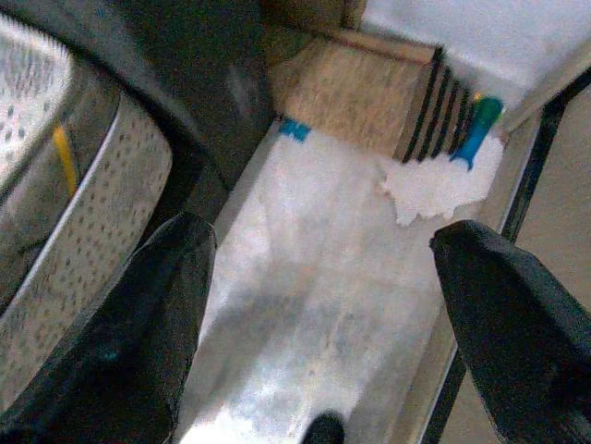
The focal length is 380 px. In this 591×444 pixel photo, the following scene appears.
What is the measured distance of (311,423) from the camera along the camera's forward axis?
650 mm

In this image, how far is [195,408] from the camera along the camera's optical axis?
2.178ft

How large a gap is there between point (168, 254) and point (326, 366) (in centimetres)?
65.6

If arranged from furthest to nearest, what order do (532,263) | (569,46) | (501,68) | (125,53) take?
1. (501,68)
2. (569,46)
3. (125,53)
4. (532,263)

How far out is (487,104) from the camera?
29.98 inches

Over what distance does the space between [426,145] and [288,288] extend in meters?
0.38

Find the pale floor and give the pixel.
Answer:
(305, 277)

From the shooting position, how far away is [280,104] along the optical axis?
0.74 meters

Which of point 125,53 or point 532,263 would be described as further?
point 125,53

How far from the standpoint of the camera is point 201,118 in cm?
50.2

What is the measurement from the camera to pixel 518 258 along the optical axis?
74 mm

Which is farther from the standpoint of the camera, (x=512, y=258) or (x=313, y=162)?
(x=313, y=162)

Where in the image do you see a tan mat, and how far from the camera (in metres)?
(355, 92), 0.723 metres

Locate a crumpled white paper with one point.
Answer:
(435, 179)

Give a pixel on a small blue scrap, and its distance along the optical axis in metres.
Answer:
(293, 128), 0.782 metres

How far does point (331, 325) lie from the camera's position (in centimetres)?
69.1

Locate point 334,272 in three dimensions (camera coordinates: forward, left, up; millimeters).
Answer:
(716, -70, -103)

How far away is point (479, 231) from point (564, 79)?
70.4 cm

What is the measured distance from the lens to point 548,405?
61mm

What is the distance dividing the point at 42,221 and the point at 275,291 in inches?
16.58

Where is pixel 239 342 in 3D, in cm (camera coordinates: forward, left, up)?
(68.9, 10.8, -22.9)
